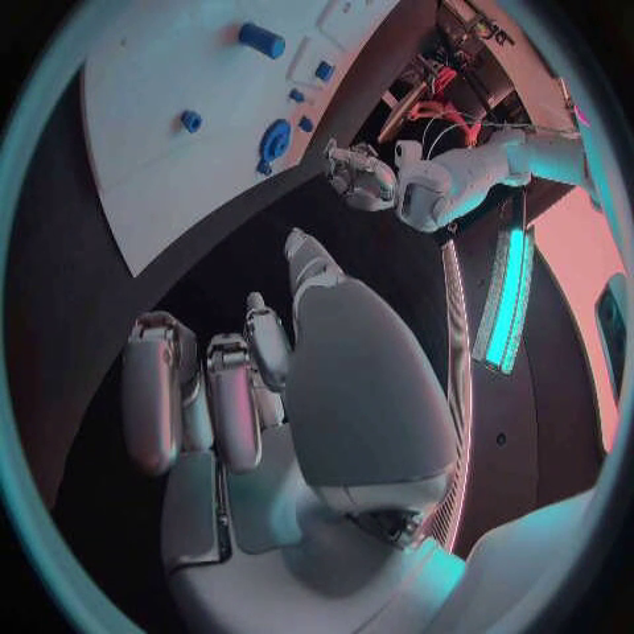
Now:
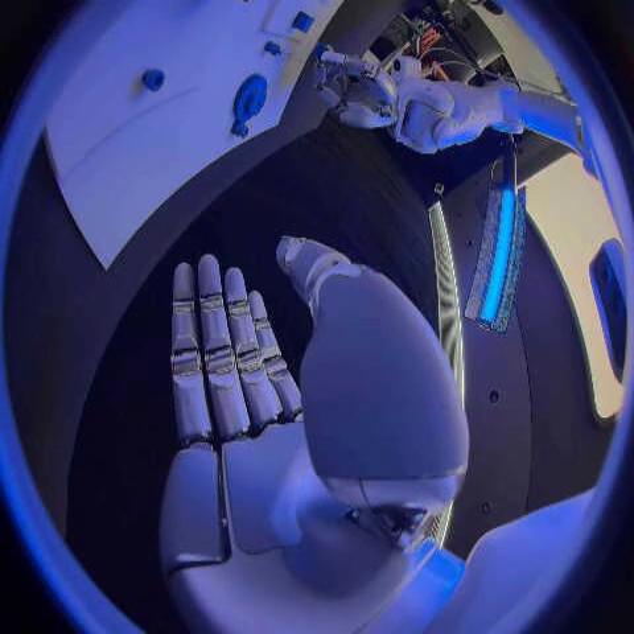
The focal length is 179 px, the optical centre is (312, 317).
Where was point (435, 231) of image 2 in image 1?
[447, 270]
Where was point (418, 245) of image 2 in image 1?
[429, 283]
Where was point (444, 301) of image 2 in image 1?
[455, 339]
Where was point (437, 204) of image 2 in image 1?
[450, 242]
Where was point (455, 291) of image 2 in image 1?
[465, 327]
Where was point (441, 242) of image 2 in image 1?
[453, 281]
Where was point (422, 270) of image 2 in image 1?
[432, 309]
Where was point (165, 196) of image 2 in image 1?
[194, 222]
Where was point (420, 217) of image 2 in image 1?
[432, 256]
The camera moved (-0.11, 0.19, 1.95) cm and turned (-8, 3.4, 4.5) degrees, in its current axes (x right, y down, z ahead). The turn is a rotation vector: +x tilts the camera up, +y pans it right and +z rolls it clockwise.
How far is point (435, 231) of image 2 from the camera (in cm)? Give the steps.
Same point in image 1: (447, 270)
Lens distortion: too large to triangulate
Estimated depth ≈ 196.1 cm
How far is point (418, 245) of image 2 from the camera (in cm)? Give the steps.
Same point in image 1: (429, 283)
Lens distortion: too large to triangulate
Estimated depth ≈ 156.0 cm
